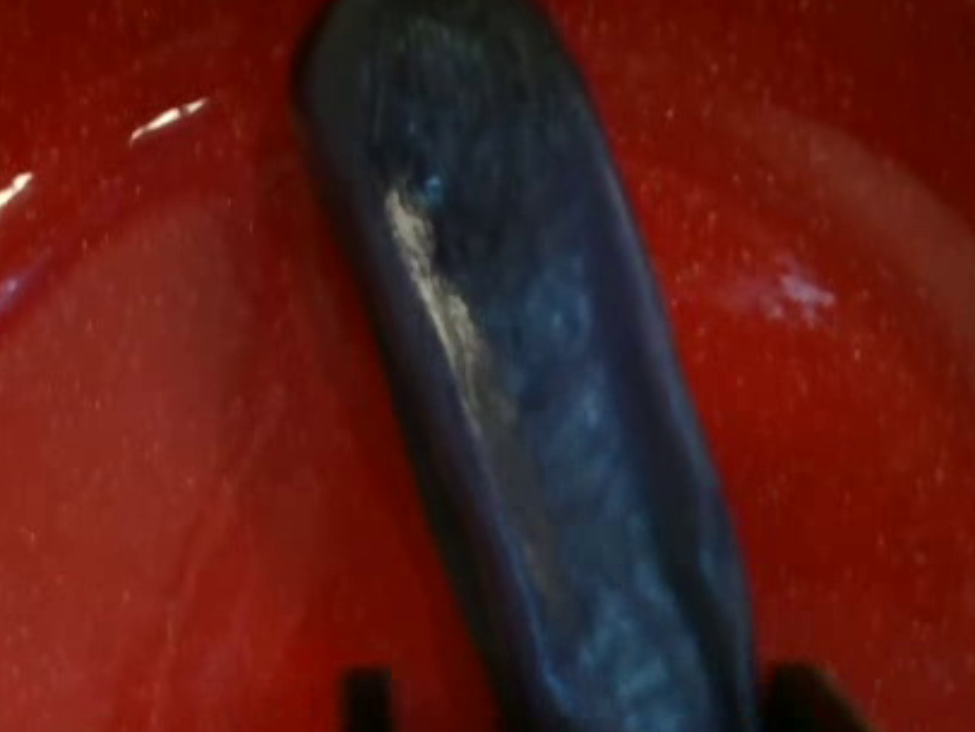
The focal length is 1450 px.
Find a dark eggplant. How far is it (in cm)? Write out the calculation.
Position in the image: (555, 466)
Edges: (431, 513), (698, 424)
Size in the image = sqrt((698 - 431)**2 + (513 - 424)**2) = 281 px
Real size ~ 3.9 cm
Distance from the camera = focal length * real size / size in the image = 1450 * 3.9 / 281 = 20.1 cm
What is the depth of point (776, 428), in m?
0.228
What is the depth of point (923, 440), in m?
0.226
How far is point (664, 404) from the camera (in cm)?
19.8
